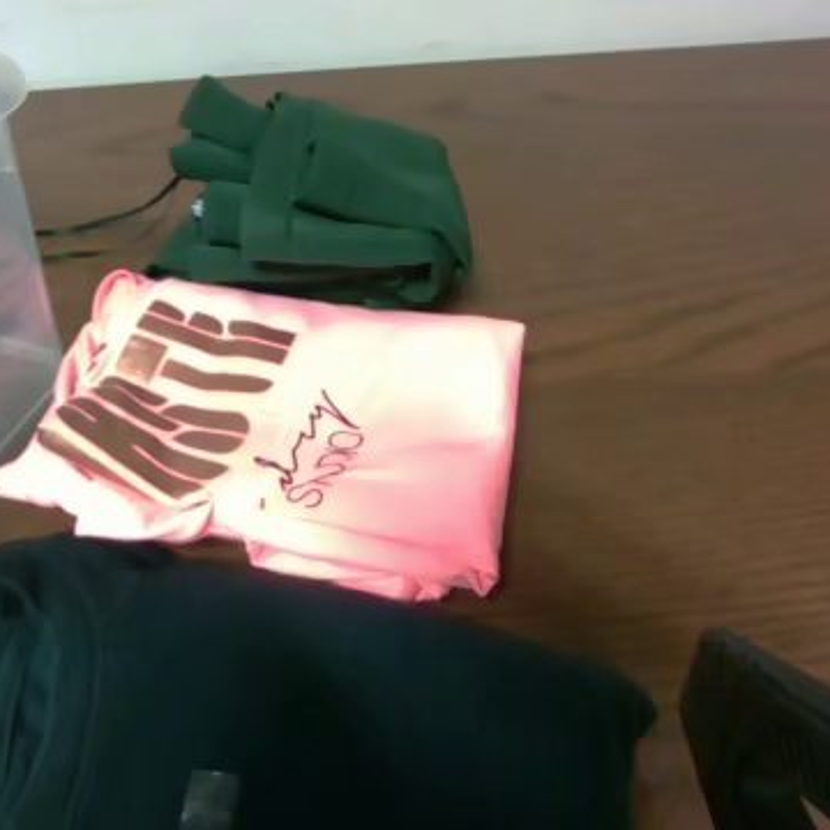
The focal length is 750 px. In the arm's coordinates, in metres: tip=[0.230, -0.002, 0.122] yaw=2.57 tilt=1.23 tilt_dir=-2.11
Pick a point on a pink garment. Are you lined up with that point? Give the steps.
Pink garment: pixel (277, 423)
Where the gripper would land if lowered straight down: below the image
Gap right in the image: about -0.023 m
Gap up in the image: about 0.143 m
Image right, in the arm's axes = (cos(yaw), sin(yaw)) = (cos(2.57), sin(2.57)) = (-0.841, 0.541)
Image up, in the arm's axes = (-sin(yaw), cos(yaw)) = (-0.541, -0.841)
Move = gap right * image right + gap up * image up = -0.023 * (-0.841, 0.541) + 0.143 * (-0.541, -0.841) = (-0.058, -0.133) m
Goal = tip + move = (0.230, -0.002) + (-0.058, -0.133) = (0.172, -0.135) m
Length of the move = sqrt((-0.058)^2 + (-0.133)^2) = 0.145 m
Lined up (within 0.02 m)? 0.145 >= 0.02, so no
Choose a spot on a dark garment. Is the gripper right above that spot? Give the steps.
Dark garment: pixel (333, 222)
Where the gripper would land if lowered straight down: below the image
Gap right in the image: about 0.000 m
Gap up in the image: about 0.229 m
Image right, in the arm's axes = (cos(yaw), sin(yaw)) = (cos(2.57), sin(2.57)) = (-0.841, 0.541)
Image up, in the arm's axes = (-sin(yaw), cos(yaw)) = (-0.541, -0.841)
Move = gap right * image right + gap up * image up = 0.000 * (-0.841, 0.541) + 0.229 * (-0.541, -0.841) = (-0.124, -0.193) m
Goal = tip + move = (0.230, -0.002) + (-0.124, -0.193) = (0.106, -0.195) m
Length of the move = sqrt((-0.124)^2 + (-0.193)^2) = 0.229 m
Lined up (within 0.02 m)? 0.229 >= 0.02, so no
